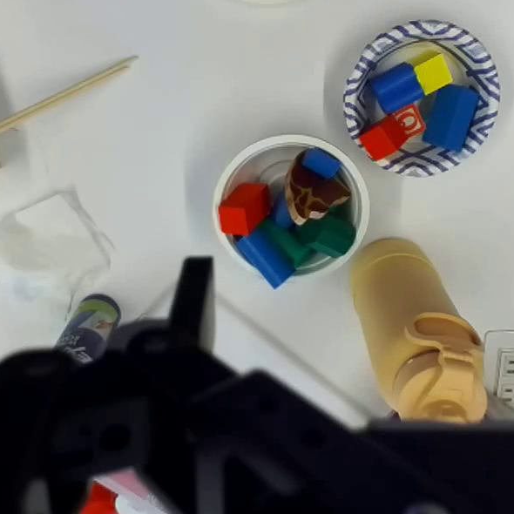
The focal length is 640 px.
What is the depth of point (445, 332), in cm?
52.2
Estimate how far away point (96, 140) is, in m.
0.651
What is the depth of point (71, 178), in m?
0.664
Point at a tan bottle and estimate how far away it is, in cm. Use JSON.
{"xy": [395, 295], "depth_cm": 57.5}
